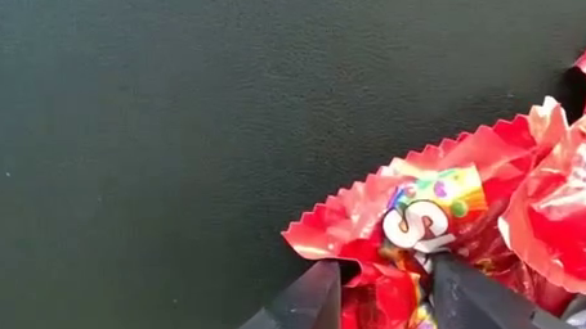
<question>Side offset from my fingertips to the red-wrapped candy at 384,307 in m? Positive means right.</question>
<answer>-0.003</answer>
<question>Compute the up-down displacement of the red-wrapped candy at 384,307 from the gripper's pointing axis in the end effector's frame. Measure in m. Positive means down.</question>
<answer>0.002</answer>
